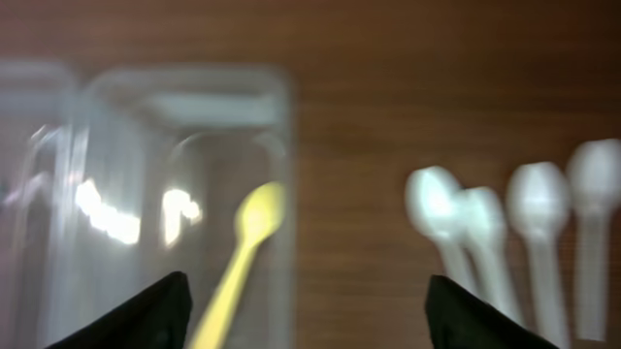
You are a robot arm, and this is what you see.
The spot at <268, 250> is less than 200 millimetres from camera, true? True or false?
False
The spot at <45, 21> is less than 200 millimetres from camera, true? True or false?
False
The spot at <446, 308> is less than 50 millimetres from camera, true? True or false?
False
